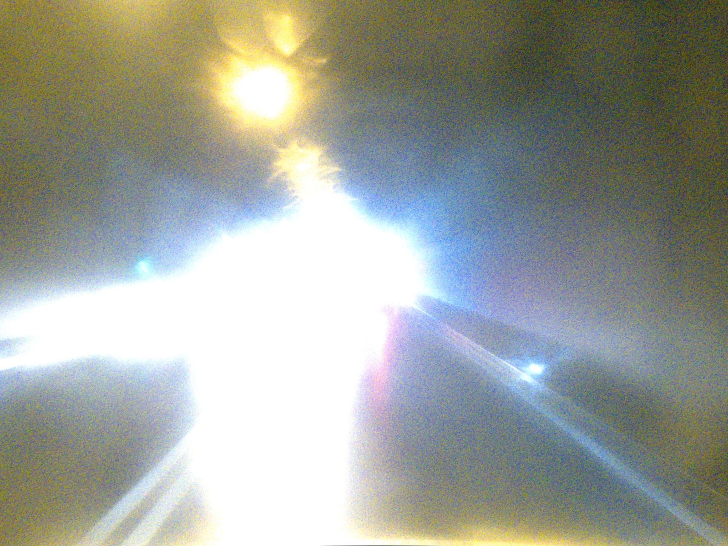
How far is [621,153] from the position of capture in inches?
413

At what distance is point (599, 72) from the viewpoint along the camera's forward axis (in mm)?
10366

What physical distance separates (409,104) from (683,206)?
9.95m

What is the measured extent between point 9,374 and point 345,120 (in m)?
10.0

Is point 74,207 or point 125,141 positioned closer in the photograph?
point 74,207

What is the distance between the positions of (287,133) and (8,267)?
8.66 meters

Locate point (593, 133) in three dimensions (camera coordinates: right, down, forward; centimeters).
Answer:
(355, -206, 1127)

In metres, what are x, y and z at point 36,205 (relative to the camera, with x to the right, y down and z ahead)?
(-6.73, -1.31, 15.19)

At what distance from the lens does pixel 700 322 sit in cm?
801

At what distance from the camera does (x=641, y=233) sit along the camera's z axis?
998 centimetres

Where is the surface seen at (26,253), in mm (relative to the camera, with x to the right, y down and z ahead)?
(-6630, -363, 14538)

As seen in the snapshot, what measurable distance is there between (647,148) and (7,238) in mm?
11275

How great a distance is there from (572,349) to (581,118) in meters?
3.52

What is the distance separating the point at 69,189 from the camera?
55.2 ft

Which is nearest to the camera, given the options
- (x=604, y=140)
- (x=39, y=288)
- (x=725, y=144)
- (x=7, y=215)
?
(x=725, y=144)

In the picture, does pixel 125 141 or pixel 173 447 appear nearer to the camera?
pixel 173 447

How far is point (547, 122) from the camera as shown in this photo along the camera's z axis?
514 inches

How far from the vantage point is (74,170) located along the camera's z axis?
17.1 metres

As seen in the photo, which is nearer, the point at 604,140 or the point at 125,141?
the point at 604,140

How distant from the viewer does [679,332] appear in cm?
855

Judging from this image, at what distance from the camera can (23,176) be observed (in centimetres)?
1463

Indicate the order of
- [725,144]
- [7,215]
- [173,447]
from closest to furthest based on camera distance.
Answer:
[173,447] < [725,144] < [7,215]

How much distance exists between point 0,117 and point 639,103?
10.6 meters
